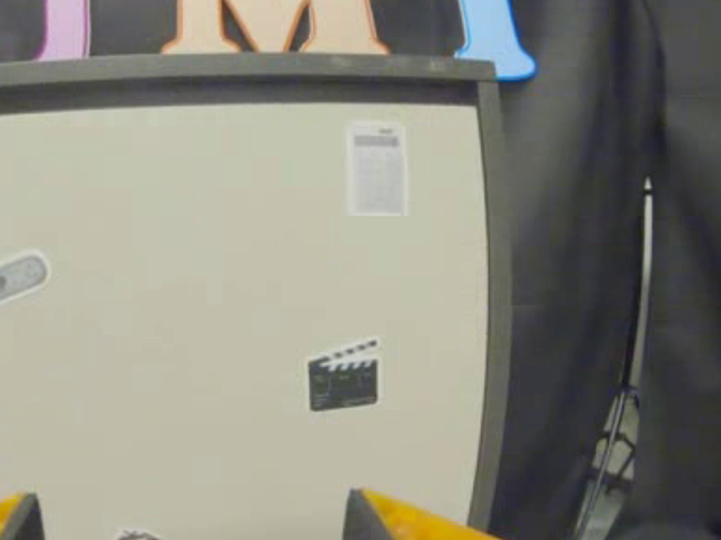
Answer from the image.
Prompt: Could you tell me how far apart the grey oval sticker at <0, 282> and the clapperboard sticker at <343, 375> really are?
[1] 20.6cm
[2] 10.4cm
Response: [1]

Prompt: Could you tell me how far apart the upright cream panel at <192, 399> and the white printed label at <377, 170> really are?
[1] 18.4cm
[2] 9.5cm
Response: [1]

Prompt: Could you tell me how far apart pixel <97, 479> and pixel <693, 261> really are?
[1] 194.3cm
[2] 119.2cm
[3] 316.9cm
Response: [2]

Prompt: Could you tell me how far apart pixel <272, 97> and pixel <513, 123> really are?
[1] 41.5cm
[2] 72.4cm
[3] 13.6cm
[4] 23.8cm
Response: [2]

